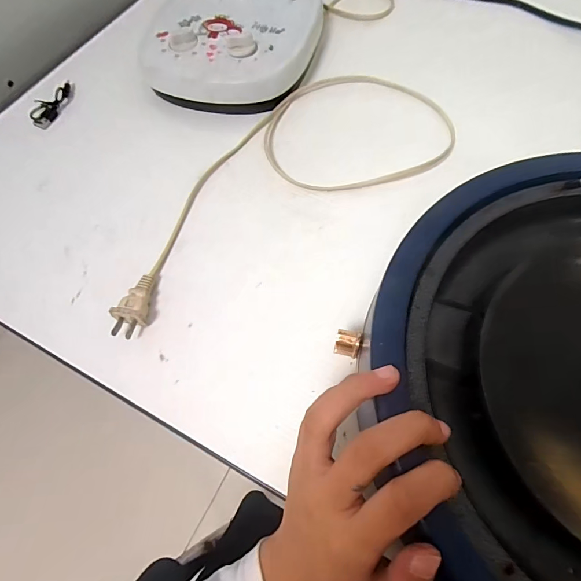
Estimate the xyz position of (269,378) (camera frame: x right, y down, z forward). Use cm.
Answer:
(-1.6, 6.8, 29.3)

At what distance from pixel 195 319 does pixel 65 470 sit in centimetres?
161.9

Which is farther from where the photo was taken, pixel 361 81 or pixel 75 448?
pixel 75 448

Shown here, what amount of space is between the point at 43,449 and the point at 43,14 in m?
1.41

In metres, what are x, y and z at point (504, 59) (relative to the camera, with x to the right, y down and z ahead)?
(0.253, -0.274, 0.451)

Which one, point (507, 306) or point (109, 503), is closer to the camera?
point (507, 306)

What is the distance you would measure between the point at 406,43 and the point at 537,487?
1.644 feet

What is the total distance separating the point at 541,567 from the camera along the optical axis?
0.624 ft

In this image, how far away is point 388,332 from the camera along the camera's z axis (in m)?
0.20

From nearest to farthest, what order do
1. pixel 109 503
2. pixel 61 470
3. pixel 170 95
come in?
1. pixel 170 95
2. pixel 61 470
3. pixel 109 503

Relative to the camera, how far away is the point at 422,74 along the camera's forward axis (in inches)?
18.30

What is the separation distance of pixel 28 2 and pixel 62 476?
1.60 meters

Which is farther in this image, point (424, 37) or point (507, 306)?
point (424, 37)

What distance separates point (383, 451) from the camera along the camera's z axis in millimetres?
167

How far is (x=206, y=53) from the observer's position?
0.39 meters

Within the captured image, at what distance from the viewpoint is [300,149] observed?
39.0 cm

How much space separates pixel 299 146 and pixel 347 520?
33.4 cm

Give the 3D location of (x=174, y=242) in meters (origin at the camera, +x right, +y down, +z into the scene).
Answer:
(-0.105, -0.043, 0.343)

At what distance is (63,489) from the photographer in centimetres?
151.8

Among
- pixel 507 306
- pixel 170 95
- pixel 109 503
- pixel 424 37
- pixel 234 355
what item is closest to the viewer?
pixel 507 306

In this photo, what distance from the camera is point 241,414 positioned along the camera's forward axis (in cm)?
28.2

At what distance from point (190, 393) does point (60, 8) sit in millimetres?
638

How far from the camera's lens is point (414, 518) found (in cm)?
15.7
